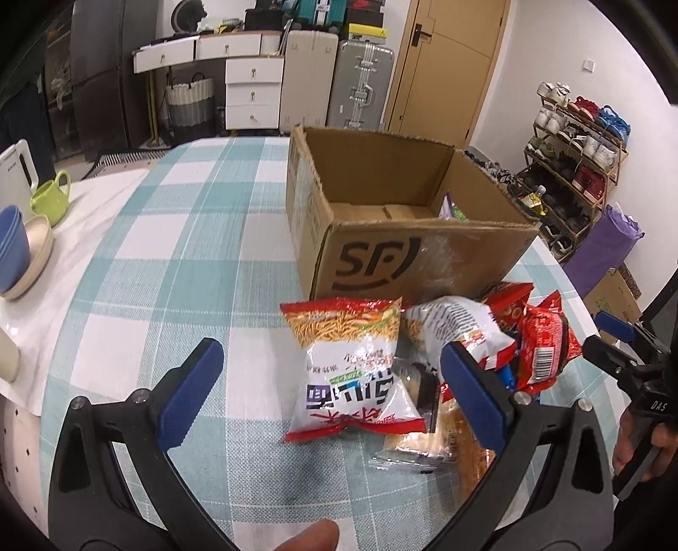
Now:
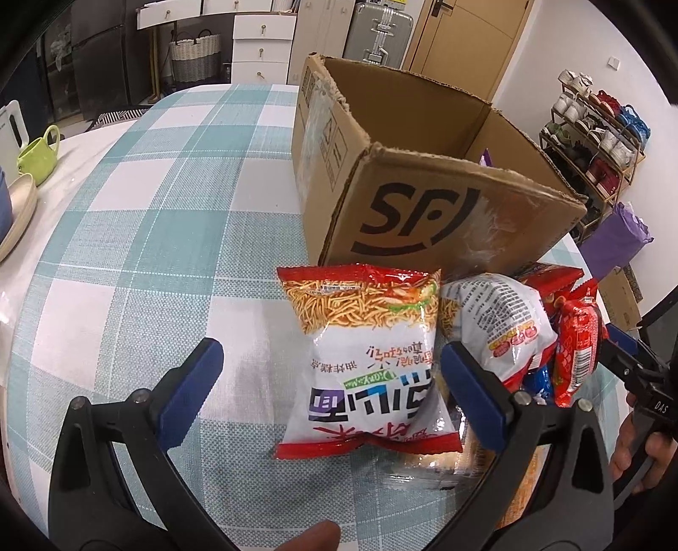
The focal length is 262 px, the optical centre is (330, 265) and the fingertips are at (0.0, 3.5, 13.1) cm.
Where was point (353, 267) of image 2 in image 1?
[335, 300]
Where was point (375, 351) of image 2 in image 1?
[350, 357]
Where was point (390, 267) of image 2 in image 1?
[364, 298]
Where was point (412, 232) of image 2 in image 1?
[374, 272]
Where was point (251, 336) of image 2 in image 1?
[263, 356]
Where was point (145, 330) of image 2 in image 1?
[178, 355]
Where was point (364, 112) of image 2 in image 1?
[339, 181]
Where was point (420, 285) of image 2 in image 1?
[384, 309]
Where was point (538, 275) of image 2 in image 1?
[497, 292]
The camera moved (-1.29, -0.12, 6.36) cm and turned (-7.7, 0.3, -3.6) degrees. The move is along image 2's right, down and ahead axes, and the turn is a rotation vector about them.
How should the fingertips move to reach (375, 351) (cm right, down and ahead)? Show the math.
Match in image 1: (350, 357)
Lens distortion: small
Corrected for the turn = (350, 357) rotated by (7.7, -0.3, 3.6) degrees = (343, 320)
Parallax in x = 343 − 375 = -32 px
Pixels from centre = 343 − 330 = 13 px
Depth = (focal length × move right − pixels from centre × move ahead) ÷ parallax = (262 × (-1.29) − 13 × 6.36) ÷ (-32) = (-337.98 − 82.68) ÷ (-32) = -420.66 ÷ (-32) = 13.1 cm
Right of the camera ≈ 2.4 cm
Down from the camera ≈ 4.5 cm
From the fingertips = (right, down, depth) − fingertips = (2.4, 4.5, 13.1) − (0.0, 3.5, 13.1) = (2.4, 1.0, 0.0) cm
Between the fingers? maybe
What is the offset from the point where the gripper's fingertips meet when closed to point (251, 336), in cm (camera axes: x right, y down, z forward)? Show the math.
Match in image 1: (263, 356)
Lens distortion: too large to triangulate
Depth ≈ 17.6 cm
Right of the camera ≈ -5.6 cm
Down from the camera ≈ 5.1 cm
From the fingertips = (right, down, depth) − fingertips = (-5.6, 5.1, 17.6) − (0.0, 3.5, 13.1) = (-5.6, 1.6, 4.5) cm
Between the fingers? no
